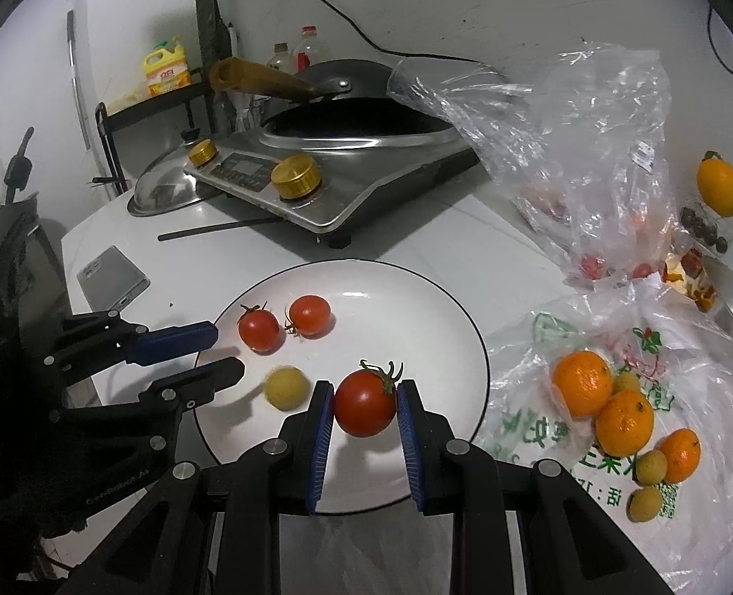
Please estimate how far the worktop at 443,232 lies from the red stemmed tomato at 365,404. roughly 10.0 in
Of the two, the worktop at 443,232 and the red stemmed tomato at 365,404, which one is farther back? Probably the worktop.
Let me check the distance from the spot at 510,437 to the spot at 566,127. Estimated: 10.4 in.
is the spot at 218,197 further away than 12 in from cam yes
